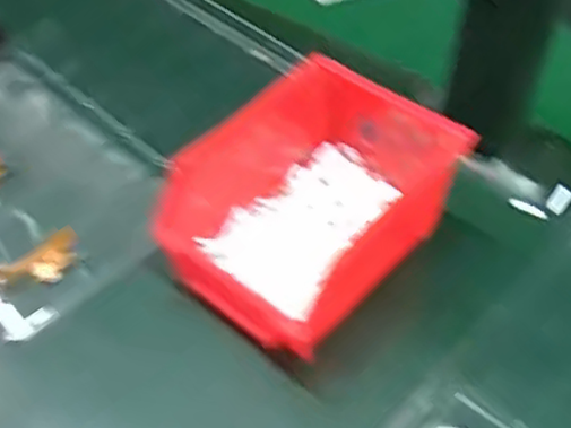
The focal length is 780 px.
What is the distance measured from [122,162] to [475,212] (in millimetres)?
220

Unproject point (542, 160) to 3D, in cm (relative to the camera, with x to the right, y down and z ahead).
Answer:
(16.0, -3.3, 49.8)

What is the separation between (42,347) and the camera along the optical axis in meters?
0.412

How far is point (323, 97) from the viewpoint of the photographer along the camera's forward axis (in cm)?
44.5

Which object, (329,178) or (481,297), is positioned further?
(329,178)

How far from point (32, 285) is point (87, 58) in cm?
24.0

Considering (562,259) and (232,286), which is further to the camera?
(562,259)

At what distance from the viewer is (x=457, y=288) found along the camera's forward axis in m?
0.428

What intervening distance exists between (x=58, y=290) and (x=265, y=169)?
0.137 meters

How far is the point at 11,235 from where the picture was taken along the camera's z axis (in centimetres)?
47.1

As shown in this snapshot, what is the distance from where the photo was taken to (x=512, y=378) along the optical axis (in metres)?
0.394

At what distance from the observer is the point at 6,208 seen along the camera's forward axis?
48.0 centimetres

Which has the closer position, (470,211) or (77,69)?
(470,211)

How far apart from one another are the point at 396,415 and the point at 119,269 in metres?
0.173

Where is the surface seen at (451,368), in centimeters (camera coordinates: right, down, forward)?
(8.2, 7.7, 39.6)

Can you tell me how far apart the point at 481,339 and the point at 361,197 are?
11.8 centimetres

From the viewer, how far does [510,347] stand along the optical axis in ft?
1.326

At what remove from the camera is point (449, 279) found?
1.419 ft

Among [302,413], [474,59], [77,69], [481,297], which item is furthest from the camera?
[77,69]

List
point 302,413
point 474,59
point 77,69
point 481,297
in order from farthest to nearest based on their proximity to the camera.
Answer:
point 77,69 > point 474,59 > point 481,297 > point 302,413

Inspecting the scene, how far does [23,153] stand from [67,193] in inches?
1.85

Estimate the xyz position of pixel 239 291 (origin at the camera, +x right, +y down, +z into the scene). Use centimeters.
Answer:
(-2.3, 3.9, 39.2)

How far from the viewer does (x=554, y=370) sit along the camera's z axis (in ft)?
1.307
